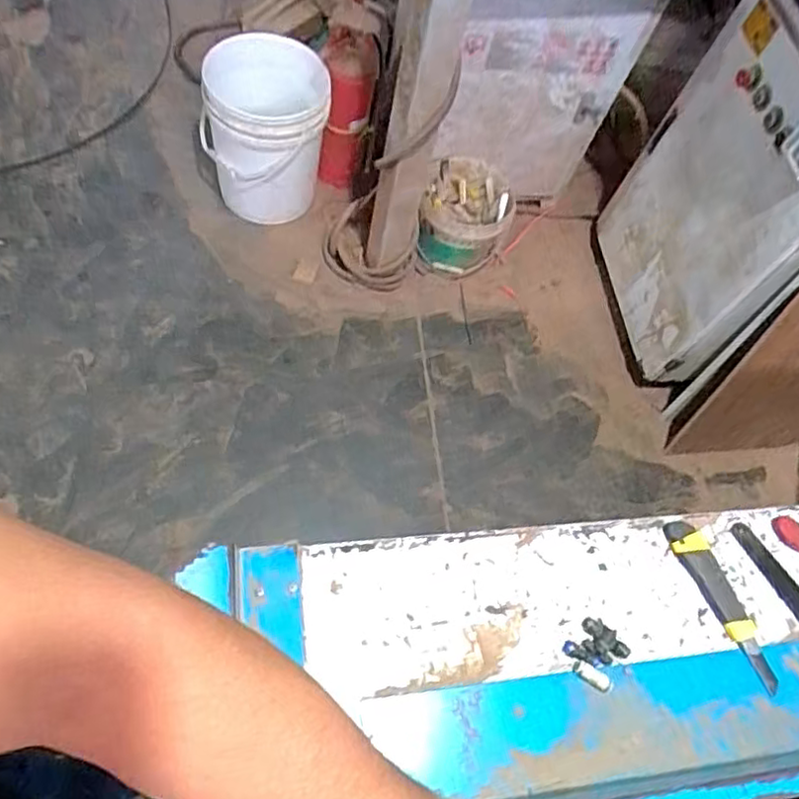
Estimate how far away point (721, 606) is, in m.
0.741
